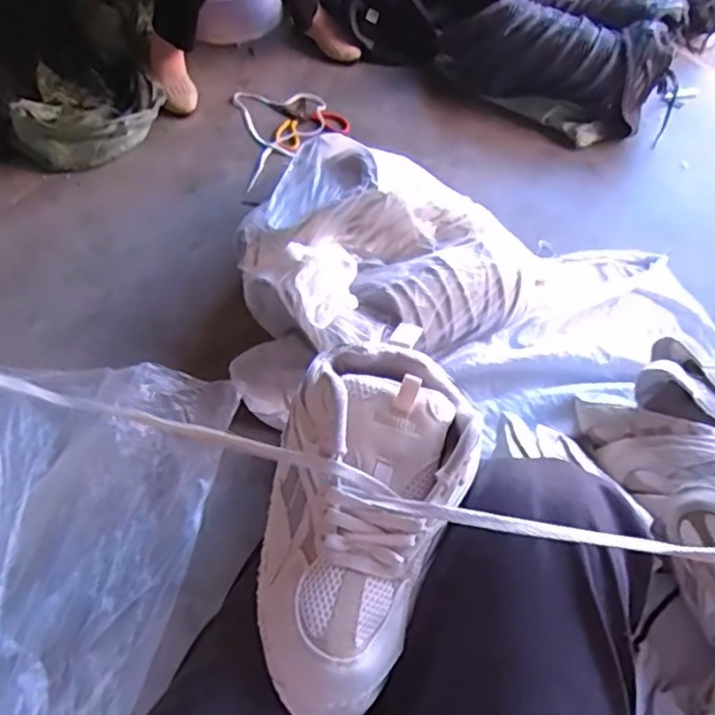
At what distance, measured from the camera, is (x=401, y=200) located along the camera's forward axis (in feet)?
3.309

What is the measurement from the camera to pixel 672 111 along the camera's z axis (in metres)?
1.447

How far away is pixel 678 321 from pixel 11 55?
4.708ft

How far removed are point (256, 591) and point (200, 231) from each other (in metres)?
0.929

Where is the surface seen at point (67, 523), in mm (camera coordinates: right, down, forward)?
(-394, 226, 884)

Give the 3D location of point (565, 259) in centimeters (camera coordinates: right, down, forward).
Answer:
(38.7, -18.2, 120.7)

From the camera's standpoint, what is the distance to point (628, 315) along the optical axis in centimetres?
113.5

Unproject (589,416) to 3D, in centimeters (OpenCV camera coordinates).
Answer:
(34.3, 8.7, 95.9)

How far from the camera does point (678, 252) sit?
126.0 cm

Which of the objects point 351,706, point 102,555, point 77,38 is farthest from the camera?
point 77,38

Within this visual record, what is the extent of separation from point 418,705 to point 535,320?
2.686ft

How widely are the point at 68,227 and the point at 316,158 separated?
0.507m

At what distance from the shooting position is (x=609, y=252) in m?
1.241

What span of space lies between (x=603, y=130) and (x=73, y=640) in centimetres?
133.9

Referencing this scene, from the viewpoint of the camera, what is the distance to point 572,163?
1399mm

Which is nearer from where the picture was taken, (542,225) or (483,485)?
(483,485)

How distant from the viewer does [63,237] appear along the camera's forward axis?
1.209m

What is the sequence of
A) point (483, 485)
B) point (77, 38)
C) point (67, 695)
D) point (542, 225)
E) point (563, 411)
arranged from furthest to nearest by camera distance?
1. point (77, 38)
2. point (542, 225)
3. point (563, 411)
4. point (67, 695)
5. point (483, 485)

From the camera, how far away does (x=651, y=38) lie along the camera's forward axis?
1287 mm

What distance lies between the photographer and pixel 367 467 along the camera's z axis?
386 mm

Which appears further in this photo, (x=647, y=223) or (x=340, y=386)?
(x=647, y=223)

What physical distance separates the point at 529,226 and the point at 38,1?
1152mm

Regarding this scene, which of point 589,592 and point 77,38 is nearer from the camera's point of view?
point 589,592
